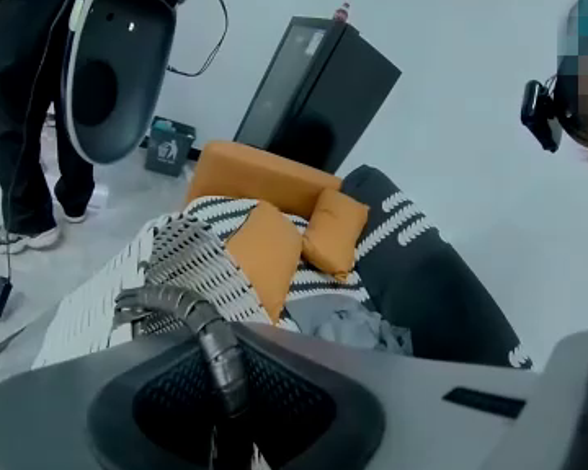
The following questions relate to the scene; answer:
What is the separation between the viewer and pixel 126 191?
975mm

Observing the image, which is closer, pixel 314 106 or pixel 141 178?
pixel 314 106

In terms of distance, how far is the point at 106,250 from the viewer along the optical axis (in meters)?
0.74

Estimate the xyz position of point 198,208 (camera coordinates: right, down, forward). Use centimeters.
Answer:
(-27.8, -7.7, 68.1)

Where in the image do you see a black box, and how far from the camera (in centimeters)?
(320,95), 83.8 centimeters

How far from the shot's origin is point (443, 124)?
77.6 centimetres

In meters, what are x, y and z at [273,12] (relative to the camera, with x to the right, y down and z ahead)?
(-0.034, -1.121, 0.969)

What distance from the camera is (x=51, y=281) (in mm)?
549

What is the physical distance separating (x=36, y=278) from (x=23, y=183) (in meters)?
0.32

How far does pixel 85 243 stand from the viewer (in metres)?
0.70

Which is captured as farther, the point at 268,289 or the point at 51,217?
the point at 51,217

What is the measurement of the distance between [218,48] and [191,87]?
10.21 inches

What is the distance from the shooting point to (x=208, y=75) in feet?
3.59

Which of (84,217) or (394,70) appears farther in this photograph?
(394,70)

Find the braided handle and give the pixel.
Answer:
(198,330)

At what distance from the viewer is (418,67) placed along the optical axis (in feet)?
2.73

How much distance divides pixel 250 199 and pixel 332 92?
0.51m

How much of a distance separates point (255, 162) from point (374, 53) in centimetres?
61.9

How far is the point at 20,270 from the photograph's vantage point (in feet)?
1.61
